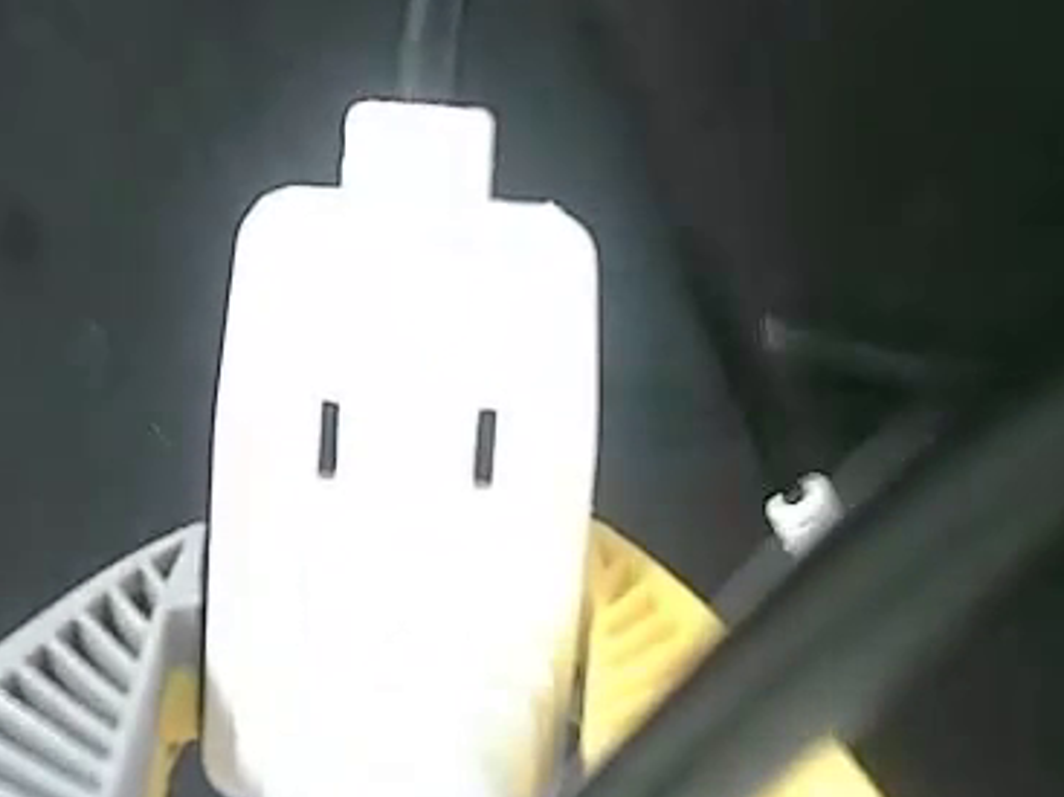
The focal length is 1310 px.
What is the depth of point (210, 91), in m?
0.27
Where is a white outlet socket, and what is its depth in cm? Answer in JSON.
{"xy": [398, 436], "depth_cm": 11.2}
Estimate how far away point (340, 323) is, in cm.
11.4
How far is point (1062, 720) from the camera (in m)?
0.24
